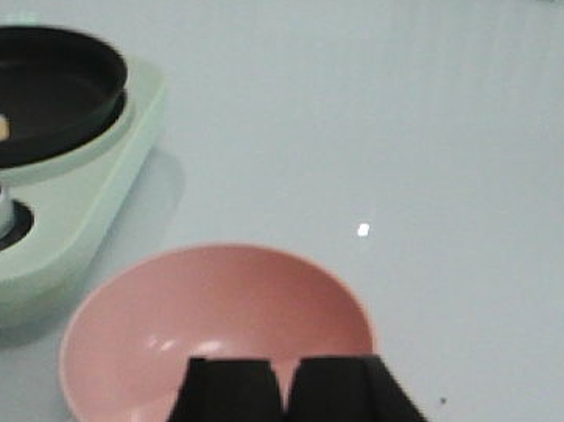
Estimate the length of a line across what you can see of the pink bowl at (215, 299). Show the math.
True size ≈ 14.1 cm
Opposite edges: (65, 395), (333, 276)
Apparent size = √((333 - 65)² + (395 - 276)²) = 293 px
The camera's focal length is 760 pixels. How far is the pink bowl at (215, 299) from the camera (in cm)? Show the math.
Depth = focal length · true size / apparent size = 760 · 14.1 / 293 = 36.6 cm
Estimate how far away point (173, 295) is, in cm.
37.6
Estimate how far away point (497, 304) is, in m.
0.442
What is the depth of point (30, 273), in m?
0.375
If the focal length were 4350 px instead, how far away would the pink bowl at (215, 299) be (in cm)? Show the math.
Depth = focal length · true size / apparent size = 4350 · 14.1 / 293 = 209.3 cm
